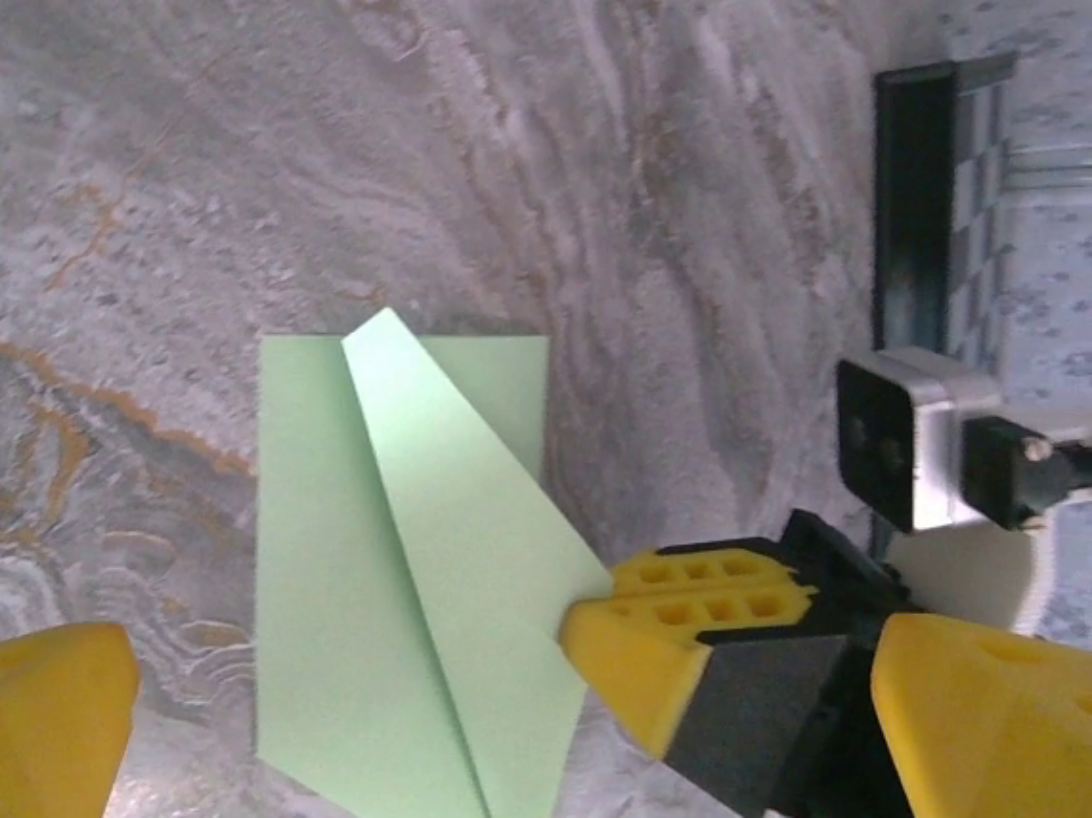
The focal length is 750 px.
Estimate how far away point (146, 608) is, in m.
0.15
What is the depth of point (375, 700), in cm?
20.2
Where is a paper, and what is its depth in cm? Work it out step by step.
Pixel: (423, 570)
Edge pixels: (259, 574), (607, 574)
Size in pixels = 607 − 259 = 348 px
Real size ≈ 9.2 cm
Distance = focal length × real size / size in pixels = 750 × 9.2 / 348 = 19.8 cm
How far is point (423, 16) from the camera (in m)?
0.19
